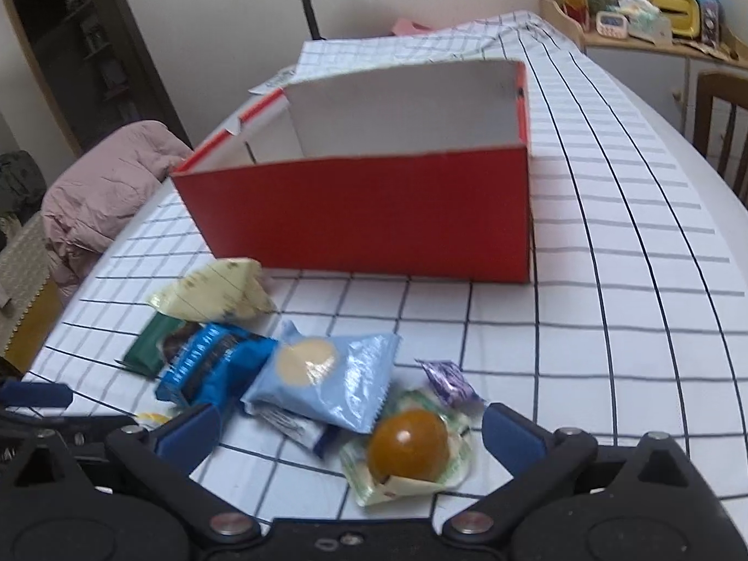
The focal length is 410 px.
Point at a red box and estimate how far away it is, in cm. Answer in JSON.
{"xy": [390, 169], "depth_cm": 23.4}
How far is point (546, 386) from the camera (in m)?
0.22
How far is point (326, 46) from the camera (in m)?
0.90
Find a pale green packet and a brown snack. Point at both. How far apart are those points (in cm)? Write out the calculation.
Pale green packet: pixel (354, 453), depth: about 20.1 cm
Brown snack: pixel (408, 445), depth: about 18.8 cm
Difference across the image: about 2.8 cm
Depth difference = 20.1 - 18.8 = 1.3 cm
Distance = sqrt(difference across the image^2 + depth difference^2) = sqrt(2.8^2 + 1.3^2) = 3.1 cm
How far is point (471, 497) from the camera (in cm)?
18.7
